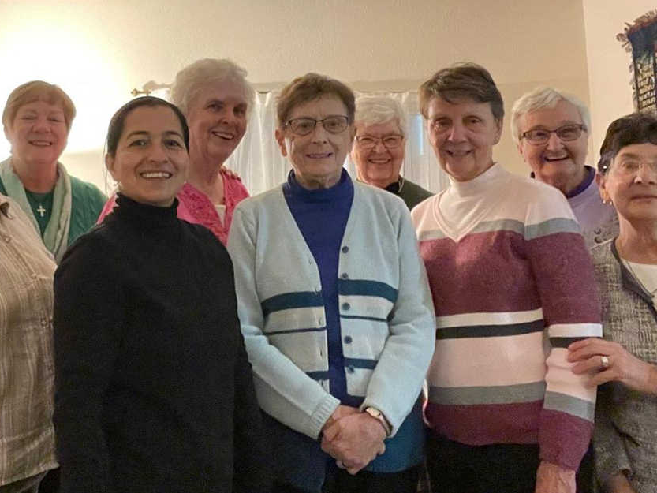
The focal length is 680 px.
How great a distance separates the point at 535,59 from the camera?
372cm

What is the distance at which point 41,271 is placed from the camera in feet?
4.80

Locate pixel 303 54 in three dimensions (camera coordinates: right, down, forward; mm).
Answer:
(-136, -1027, 3626)

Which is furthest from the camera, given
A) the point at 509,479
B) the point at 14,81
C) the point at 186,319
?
the point at 14,81

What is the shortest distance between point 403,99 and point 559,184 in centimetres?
159

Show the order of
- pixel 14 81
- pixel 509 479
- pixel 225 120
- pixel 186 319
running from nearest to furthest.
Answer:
pixel 186 319, pixel 509 479, pixel 225 120, pixel 14 81

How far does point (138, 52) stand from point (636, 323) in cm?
289

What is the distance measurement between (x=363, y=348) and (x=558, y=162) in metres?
1.09

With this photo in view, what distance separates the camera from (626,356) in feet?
4.71

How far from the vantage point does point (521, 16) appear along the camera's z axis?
372 centimetres

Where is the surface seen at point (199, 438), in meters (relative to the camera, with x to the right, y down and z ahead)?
(-0.23, 0.34, 1.21)

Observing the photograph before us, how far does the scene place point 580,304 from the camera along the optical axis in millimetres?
1449

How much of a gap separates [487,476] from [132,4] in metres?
3.05

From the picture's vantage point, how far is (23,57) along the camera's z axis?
3453 millimetres

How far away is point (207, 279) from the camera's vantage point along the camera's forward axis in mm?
1307

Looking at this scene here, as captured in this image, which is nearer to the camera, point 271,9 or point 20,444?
point 20,444

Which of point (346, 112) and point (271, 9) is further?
point (271, 9)

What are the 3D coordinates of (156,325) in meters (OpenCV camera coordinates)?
(-0.30, 0.14, 1.19)

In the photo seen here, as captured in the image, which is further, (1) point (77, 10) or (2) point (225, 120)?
(1) point (77, 10)

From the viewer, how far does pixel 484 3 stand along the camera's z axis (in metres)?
3.70

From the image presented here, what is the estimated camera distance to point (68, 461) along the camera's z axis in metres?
1.07

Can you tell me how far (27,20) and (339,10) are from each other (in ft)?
5.36

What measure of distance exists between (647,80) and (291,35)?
1.75 meters
